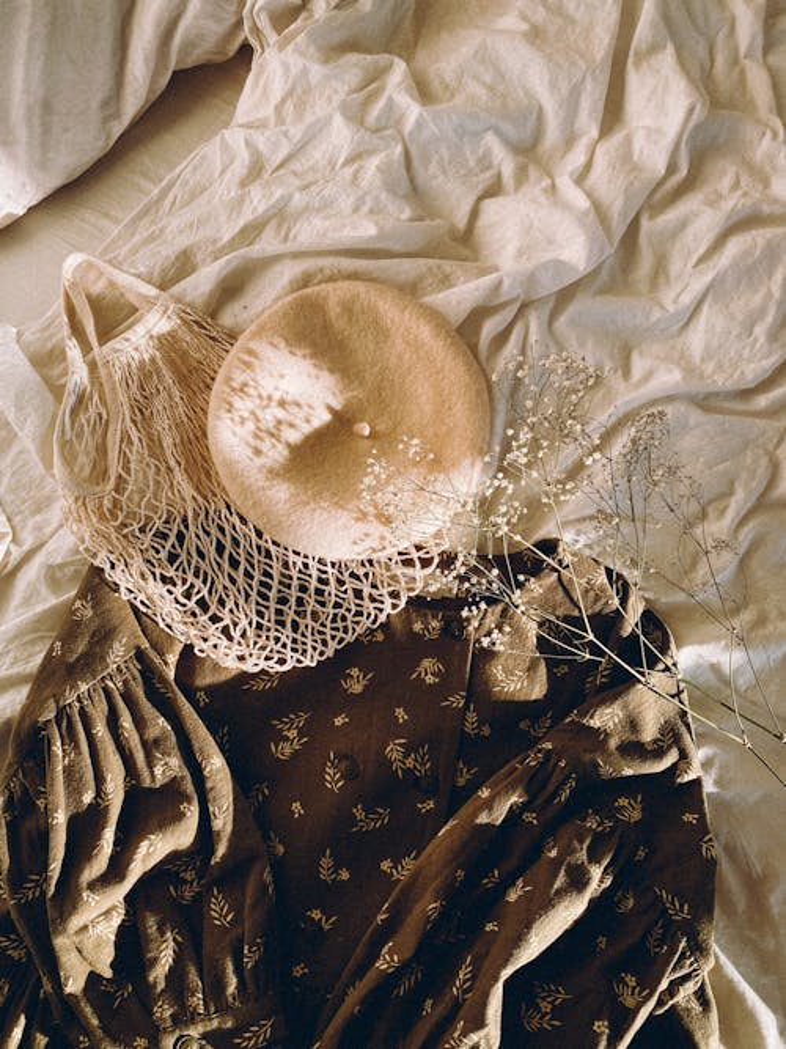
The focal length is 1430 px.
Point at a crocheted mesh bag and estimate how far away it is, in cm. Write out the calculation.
Pixel: (184, 496)
Edges: (65, 266), (313, 662)
Apparent span = √((313 − 65)² + (662 − 266)²) = 467 px
True span ≈ 44.0 cm
Distance from the camera = focal length × true span ÷ apparent span = 1430 × 44.0 ÷ 467 = 134.7 cm
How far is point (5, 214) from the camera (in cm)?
144.9
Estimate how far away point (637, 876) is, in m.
1.211
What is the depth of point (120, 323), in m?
1.397
